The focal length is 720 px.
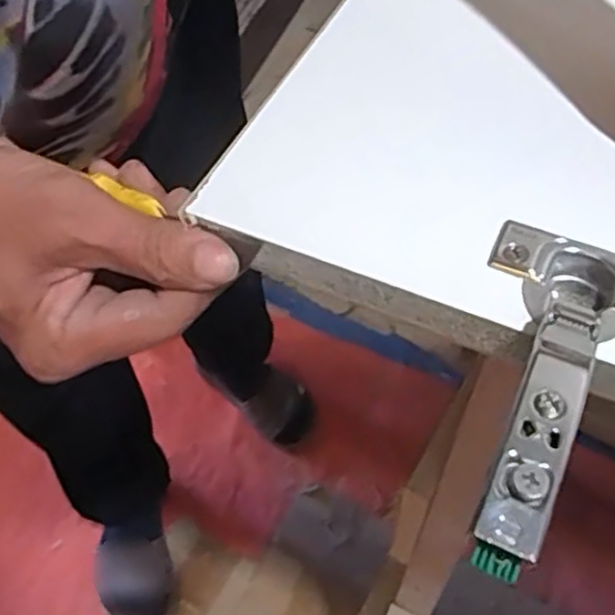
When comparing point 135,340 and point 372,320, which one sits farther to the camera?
point 372,320

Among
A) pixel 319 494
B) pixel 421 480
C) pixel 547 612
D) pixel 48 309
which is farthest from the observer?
pixel 319 494

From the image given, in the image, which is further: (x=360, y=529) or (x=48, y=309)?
(x=360, y=529)

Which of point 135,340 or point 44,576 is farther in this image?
point 44,576

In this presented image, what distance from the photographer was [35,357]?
0.25 meters

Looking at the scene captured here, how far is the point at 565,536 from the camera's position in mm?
1064

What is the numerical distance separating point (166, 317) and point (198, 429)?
950 millimetres

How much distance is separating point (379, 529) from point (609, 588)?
0.33m

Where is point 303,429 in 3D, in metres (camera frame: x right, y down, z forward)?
(-0.006, 0.194, 1.161)

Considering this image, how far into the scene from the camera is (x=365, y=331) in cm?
127.7

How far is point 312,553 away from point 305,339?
0.34m

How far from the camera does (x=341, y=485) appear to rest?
110.4 cm

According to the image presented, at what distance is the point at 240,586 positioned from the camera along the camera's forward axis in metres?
1.03

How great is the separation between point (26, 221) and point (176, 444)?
95.4 cm

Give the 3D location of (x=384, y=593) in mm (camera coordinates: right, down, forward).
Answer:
(90, 333, 854)

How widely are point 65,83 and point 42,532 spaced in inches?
39.75

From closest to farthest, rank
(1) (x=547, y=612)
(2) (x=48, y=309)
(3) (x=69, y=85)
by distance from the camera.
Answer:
(2) (x=48, y=309) → (3) (x=69, y=85) → (1) (x=547, y=612)

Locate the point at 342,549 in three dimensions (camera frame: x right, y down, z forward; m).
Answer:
(0.051, 0.349, 1.055)

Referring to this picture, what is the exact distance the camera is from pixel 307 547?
3.472ft

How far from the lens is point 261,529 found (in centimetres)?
107.8

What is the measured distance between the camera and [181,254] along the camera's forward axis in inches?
9.99

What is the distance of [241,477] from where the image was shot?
1125 millimetres

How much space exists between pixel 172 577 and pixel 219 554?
69 mm
